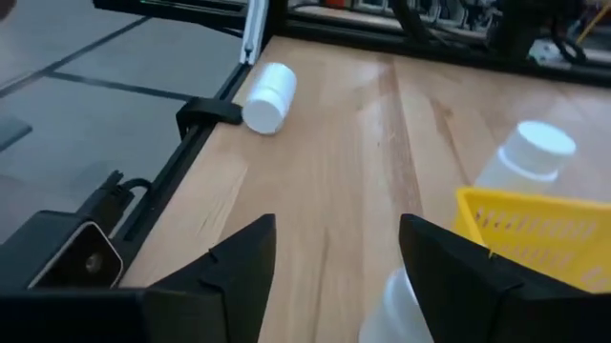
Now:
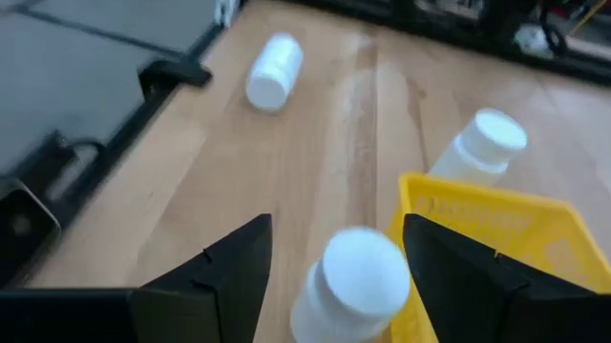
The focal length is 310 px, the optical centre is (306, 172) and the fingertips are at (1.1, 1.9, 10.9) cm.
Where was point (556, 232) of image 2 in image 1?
out of view
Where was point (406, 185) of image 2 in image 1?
[464, 198]
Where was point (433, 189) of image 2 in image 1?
[491, 200]
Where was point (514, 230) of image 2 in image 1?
[578, 238]
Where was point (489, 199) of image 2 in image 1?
[545, 207]
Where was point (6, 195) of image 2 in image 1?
[79, 231]
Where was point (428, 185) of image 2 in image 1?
[485, 196]
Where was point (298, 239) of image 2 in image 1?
[353, 259]
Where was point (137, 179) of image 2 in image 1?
[187, 213]
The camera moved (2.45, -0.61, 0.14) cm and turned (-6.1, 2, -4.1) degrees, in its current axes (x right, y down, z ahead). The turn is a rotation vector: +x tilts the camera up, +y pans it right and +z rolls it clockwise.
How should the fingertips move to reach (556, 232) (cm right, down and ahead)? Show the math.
Same point in image 1: out of view, so can't triangulate
Depth by eye ≈ 18.4 cm
Right of the camera ≈ 15.0 cm
Down from the camera ≈ 3.6 cm
Offset = (right, down, depth) - fingertips = (15.0, 3.6, 18.4) - (1.1, 1.9, 10.9) = (13.9, 1.7, 7.5) cm
Between the fingers? no
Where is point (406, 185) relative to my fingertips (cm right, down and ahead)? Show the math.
Same point in image 1: (464, 198)
Lens distortion: small
With the camera's turn undone = (464, 198) rotated by (6.1, -2, 4.1) degrees = (449, 175)
Disparity in x = 449 - 406 = 43 px
Pixels from centre = 449 - 306 = 143 px
Depth = (focal length × move right - pixels from centre × move ahead) / disparity = (310 × 2.45 - 143 × 0.14) / 43 = (759.5 - 20.02) / 43 = 739.48 / 43 = 17.2 cm
Right of the camera = (x - centre x) × depth / focal length = (406 - 306) × 17.2 / 310 = 5.5 cm
Down from the camera = (y - centre y) × depth / focal length = (185 - 172) × 17.2 / 310 = 0.7 cm
Offset = (right, down, depth) - fingertips = (5.5, 0.7, 17.2) - (1.1, 1.9, 10.9) = (4.4, -1.2, 6.3) cm
Between the fingers? no
